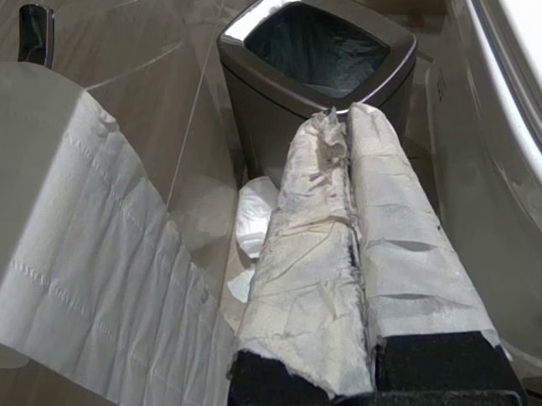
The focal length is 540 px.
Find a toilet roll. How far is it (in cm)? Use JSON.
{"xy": [26, 260], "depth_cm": 18.8}
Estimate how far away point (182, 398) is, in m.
0.35
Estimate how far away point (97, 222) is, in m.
0.23
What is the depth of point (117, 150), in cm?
24.8
